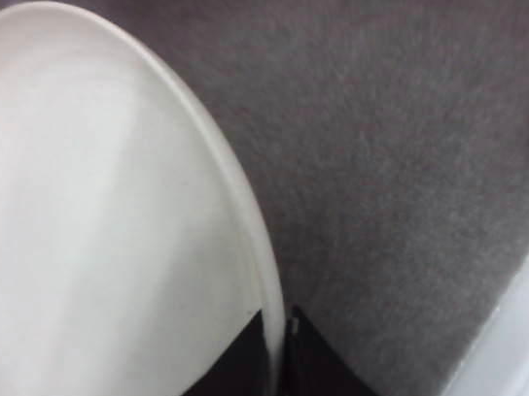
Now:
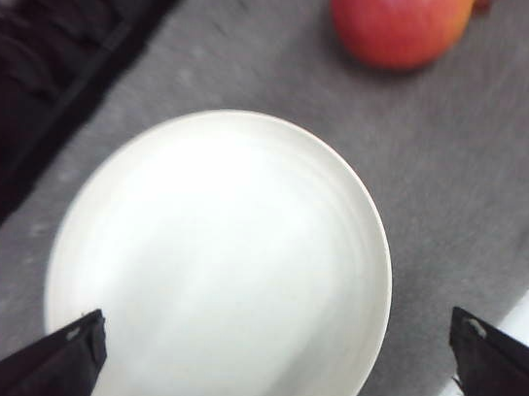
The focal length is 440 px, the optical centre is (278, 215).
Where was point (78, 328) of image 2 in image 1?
on the gripper
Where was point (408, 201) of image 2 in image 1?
[348, 110]
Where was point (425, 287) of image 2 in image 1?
[395, 237]
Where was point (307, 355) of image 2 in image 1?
hidden
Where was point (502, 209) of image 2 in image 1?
[494, 86]
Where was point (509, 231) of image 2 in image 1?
[511, 120]
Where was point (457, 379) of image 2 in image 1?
on the gripper
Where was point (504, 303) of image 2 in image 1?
[519, 237]
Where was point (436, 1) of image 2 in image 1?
out of view
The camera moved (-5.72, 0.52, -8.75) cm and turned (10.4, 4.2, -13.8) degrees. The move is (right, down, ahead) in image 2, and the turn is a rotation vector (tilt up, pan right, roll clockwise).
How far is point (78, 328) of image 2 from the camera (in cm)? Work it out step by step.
Match in image 1: it moves with the camera, so can't triangulate
Depth ≈ 11.0 cm
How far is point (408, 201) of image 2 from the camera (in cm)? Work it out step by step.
Match in image 1: (348, 110)
Lens distortion: small
With the camera's turn undone = (348, 110) rotated by (-10.4, -4.2, 13.8) degrees = (327, 207)
Shift in x = 327 - 408 = -81 px
Pixels from centre = 327 - 278 = 49 px
Depth = (focal length · move right - pixels from centre · move ahead) / shift = (440 · (-5.72) - 49 · (-8.75)) / (-81) = (-2516.8 - (-428.75)) / (-81) = -2088.05 / (-81) = 25.8 cm
